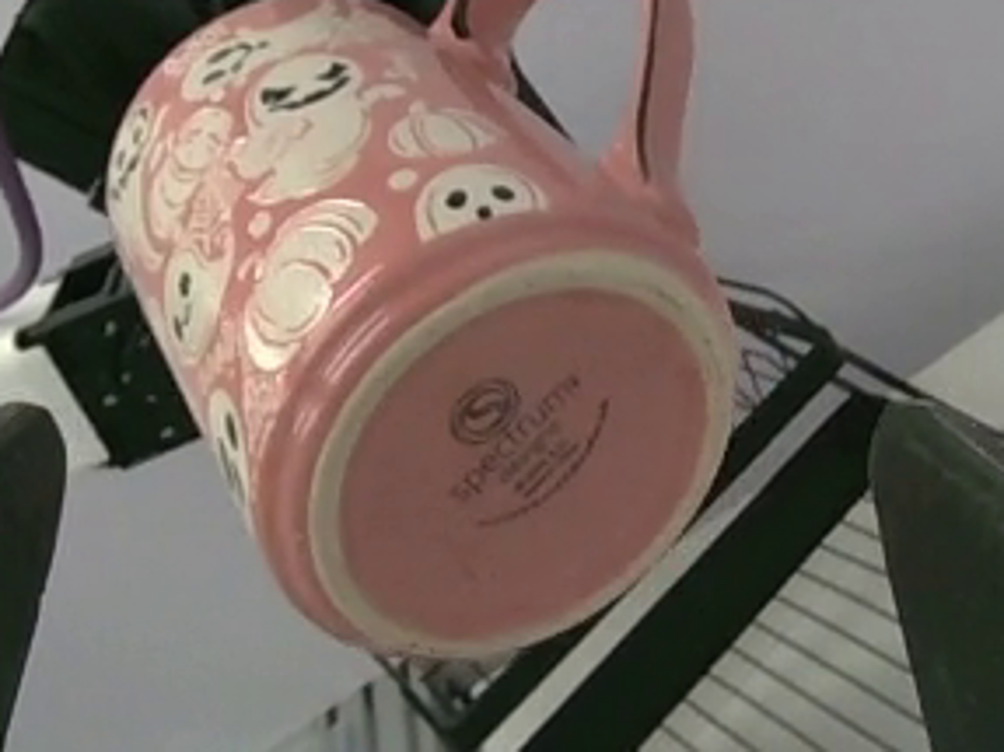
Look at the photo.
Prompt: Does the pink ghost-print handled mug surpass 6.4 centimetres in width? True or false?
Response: true

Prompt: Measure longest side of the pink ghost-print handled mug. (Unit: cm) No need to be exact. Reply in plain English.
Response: I make the pink ghost-print handled mug about 13 centimetres.

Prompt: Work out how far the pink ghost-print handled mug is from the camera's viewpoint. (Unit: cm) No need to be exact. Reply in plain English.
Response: Close to 20 centimetres.

